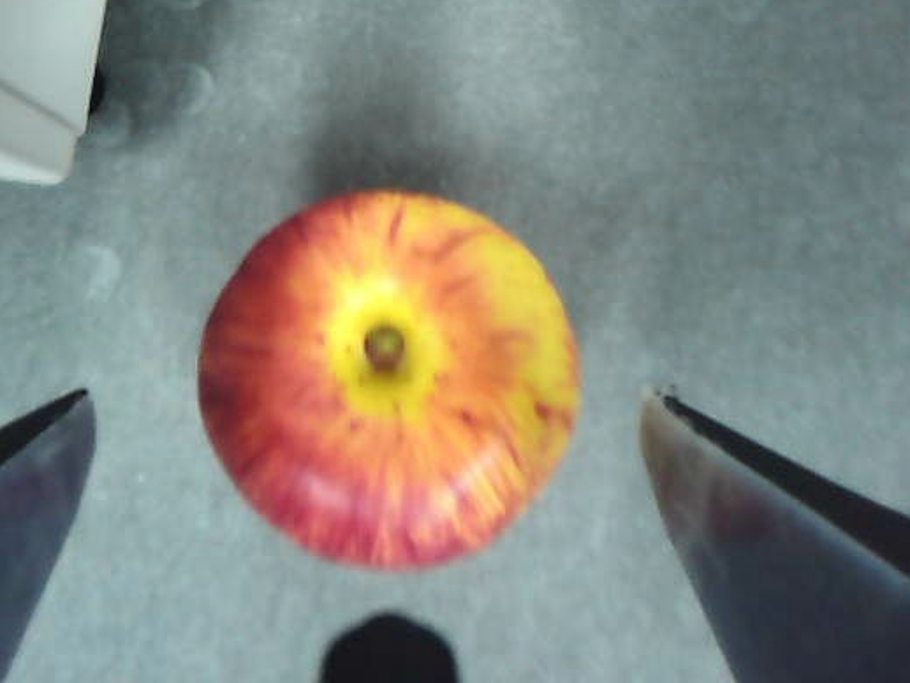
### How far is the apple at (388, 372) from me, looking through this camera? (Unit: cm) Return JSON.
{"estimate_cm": 14.5}

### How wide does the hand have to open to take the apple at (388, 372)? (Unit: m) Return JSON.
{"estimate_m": 0.070}

